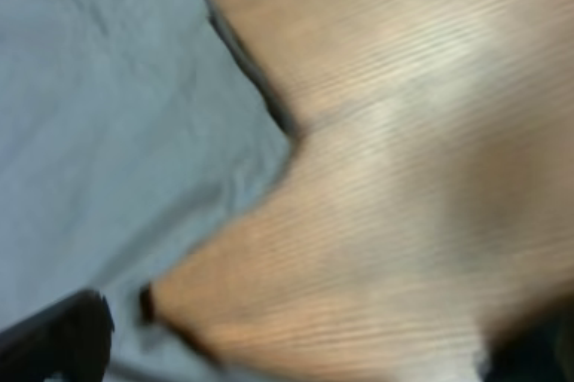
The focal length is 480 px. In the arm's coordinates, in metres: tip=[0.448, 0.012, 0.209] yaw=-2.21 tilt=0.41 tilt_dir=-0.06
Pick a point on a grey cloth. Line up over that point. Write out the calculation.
Grey cloth: at (76, 140)
Spot straight below the gripper: (416, 166)
Offset right in the picture ≈ -0.260 m
Offset up in the picture ≈ 0.009 m
Picture right, in the arm's axes = (cos(yaw), sin(yaw)) = (cos(-2.21), sin(-2.21)) = (-0.597, -0.803)
Picture up, in the arm's axes = (-sin(yaw), cos(yaw)) = (0.803, -0.597)
Move = offset right × picture right + offset up × picture up = -0.260 × (-0.597, -0.803) + 0.009 × (0.803, -0.597) = (0.162, 0.203) m
New position = tip + move = (0.448, 0.012) + (0.162, 0.203) = (0.610, 0.215) m
Distance to move = √(0.162² + 0.203²) = 0.260 m
Lined up before the move (within 0.02 m)? 0.260 ≥ 0.02, so no
